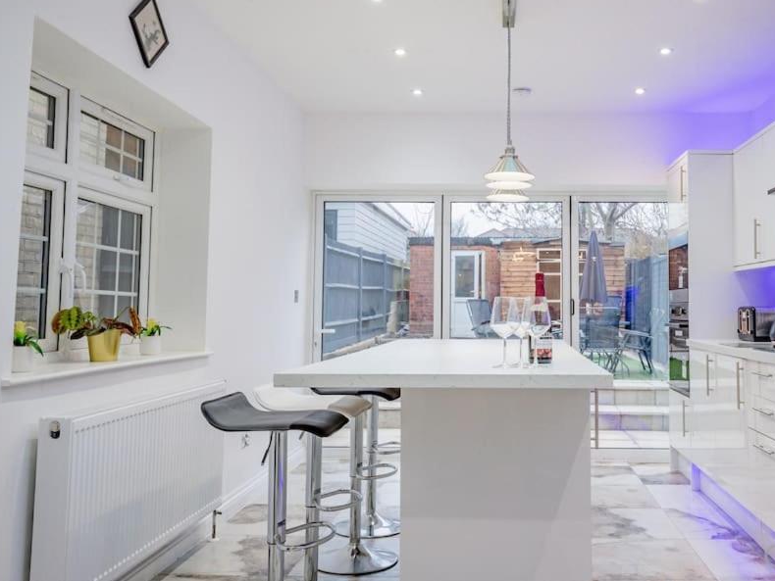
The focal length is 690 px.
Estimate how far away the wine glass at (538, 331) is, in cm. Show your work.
Endpoints: (538, 296), (538, 362)
Actual size ≈ 21.3 cm
Size in pixels = 362 − 296 = 66 px
Distance = focal length × actual size / size in pixels = 690 × 21.3 / 66 = 222.7 cm
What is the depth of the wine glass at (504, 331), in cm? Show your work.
Endpoints: (512, 298), (501, 366)
Actual size ≈ 22.9 cm
Size in pixels = √((512 − 501)² + (366 − 298)²) = 69 px
Distance = focal length × actual size / size in pixels = 690 × 22.9 / 69 = 229.0 cm
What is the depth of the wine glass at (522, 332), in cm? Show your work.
Endpoints: (520, 297), (520, 366)
Actual size ≈ 22.4 cm
Size in pixels = 366 − 297 = 69 px
Distance = focal length × actual size / size in pixels = 690 × 22.4 / 69 = 224.0 cm
